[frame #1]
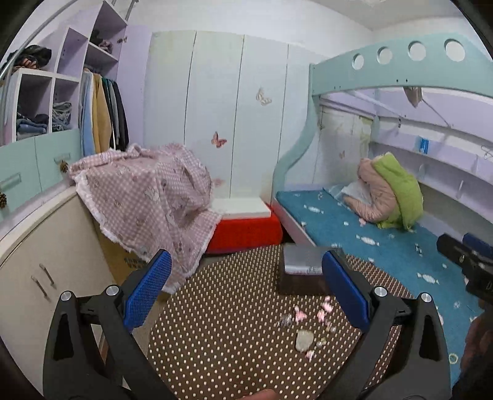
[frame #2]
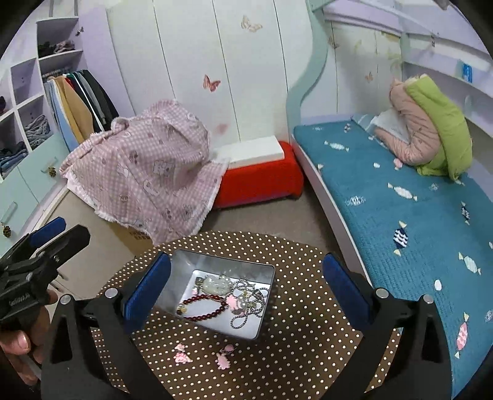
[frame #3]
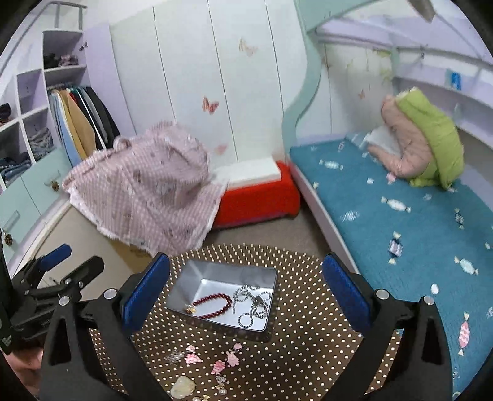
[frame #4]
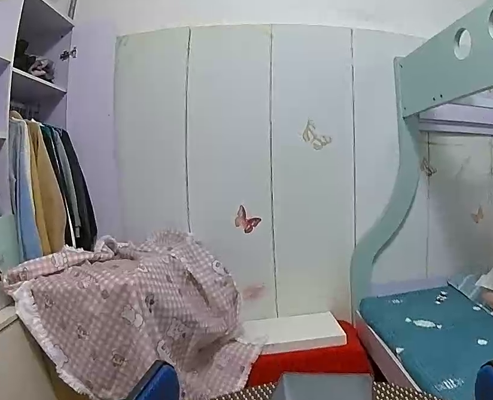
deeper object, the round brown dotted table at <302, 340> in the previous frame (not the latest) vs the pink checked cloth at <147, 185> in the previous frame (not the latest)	the pink checked cloth
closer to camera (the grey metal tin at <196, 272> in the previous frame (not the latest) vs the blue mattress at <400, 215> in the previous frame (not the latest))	the grey metal tin
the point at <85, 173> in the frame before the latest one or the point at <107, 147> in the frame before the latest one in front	the point at <85, 173> in the frame before the latest one
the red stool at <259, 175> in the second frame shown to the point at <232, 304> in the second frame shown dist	102.1 cm
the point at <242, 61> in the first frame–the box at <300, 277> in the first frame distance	156.2 cm
